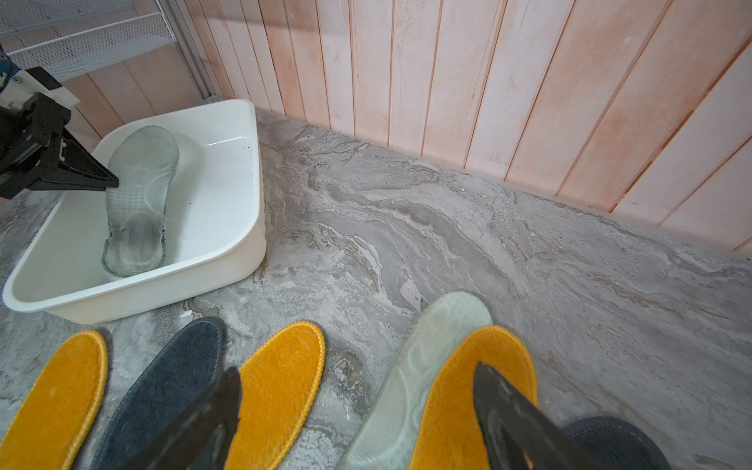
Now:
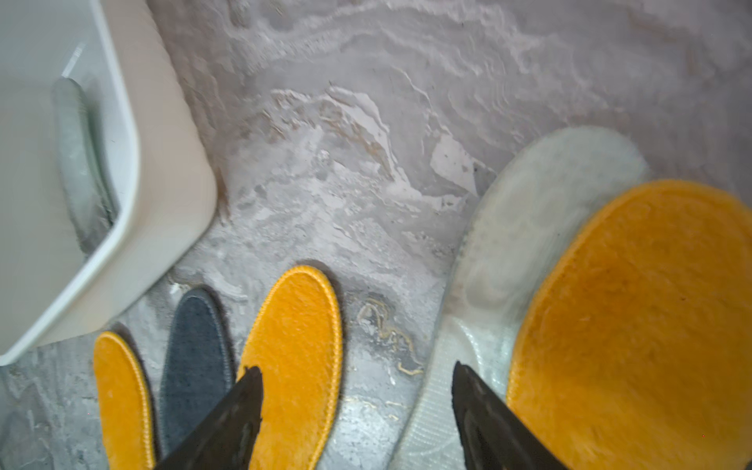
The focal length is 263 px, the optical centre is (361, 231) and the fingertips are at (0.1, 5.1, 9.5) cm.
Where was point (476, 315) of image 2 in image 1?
[411, 371]
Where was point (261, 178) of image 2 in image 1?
[295, 263]
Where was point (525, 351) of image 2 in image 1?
[433, 394]
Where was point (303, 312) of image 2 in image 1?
[299, 351]
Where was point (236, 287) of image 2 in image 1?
[246, 326]
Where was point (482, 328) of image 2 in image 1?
[413, 381]
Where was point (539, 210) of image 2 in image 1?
[448, 325]
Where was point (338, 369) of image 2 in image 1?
[311, 398]
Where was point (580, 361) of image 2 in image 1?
[459, 404]
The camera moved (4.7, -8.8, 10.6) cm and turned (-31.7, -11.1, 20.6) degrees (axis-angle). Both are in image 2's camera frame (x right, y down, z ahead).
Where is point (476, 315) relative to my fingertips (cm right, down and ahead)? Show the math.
In image 1: (411, 371)
Lens distortion: small, but non-square pixels can throw off triangulation
Depth ≈ 13.3 cm
Right of the camera ≈ 5.8 cm
Down from the camera ≈ 4.0 cm
Offset = (right, down, depth) - fingertips = (5.8, 4.0, 13.3) - (0.1, 5.1, 9.5) = (5.7, -1.1, 3.8) cm
Between the fingers? no
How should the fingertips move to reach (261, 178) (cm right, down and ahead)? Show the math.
In image 1: (295, 263)
Lens distortion: small
Without the rotation = (295, 263) rotated by (31.7, 11.1, -20.6) degrees = (333, 128)
Disparity in x = 333 - 261 = 72 px
Pixels from centre = 333 - 361 = -28 px
Depth = (focal length · move right - pixels from centre · move ahead) / disparity = (263 · 4.7 - (-28) · 10.6) / 72 = (1236.1 - (-296.8)) / 72 = 1532.9 / 72 = 21.3 cm
Right of the camera ≈ -8.0 cm
Down from the camera ≈ -4.1 cm
Offset = (right, down, depth) - fingertips = (-8.0, -4.1, 21.3) - (0.1, 5.1, 9.5) = (-8.1, -9.2, 11.8) cm
Between the fingers? no
